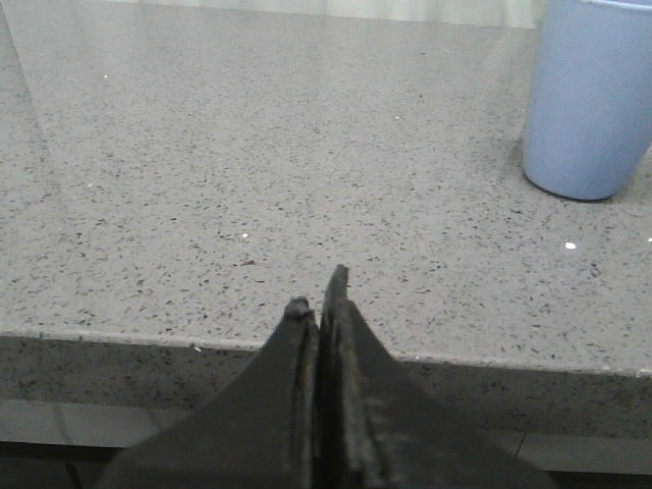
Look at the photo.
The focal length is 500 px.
### For my depth test, please say which of point [374, 415] and point [612, 89] is the farther object. Tell me briefly.
Looks like point [612, 89].

### If you measured straight from point [1, 83] to point [262, 112] with a ruler, what would you get? No need to be exact. Tell me briefly.
About 22 cm, straight-line.

### Guess how far point [1, 83] is from the lens. No need to be exact. Tell me briefly.
I'd estimate 41 cm.

